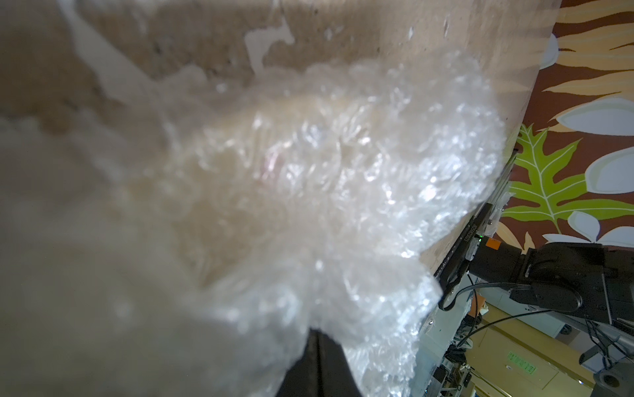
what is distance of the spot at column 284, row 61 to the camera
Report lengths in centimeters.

6.2 cm

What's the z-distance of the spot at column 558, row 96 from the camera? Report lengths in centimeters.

43.5 cm

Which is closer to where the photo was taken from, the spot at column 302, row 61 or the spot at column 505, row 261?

The spot at column 302, row 61

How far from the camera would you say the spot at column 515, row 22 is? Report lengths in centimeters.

20.0 cm

